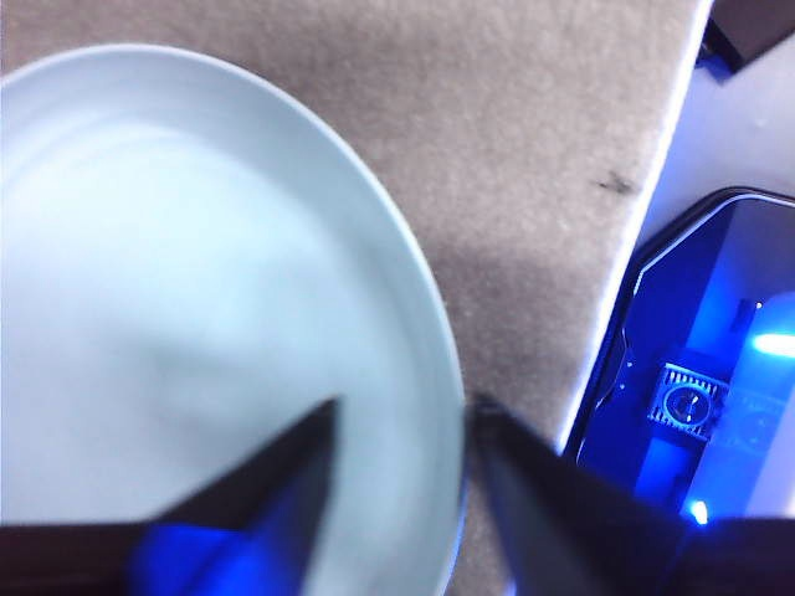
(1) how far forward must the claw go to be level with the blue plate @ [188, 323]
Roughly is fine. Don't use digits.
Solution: four centimetres
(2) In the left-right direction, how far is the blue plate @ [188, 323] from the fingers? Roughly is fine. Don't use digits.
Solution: six centimetres left
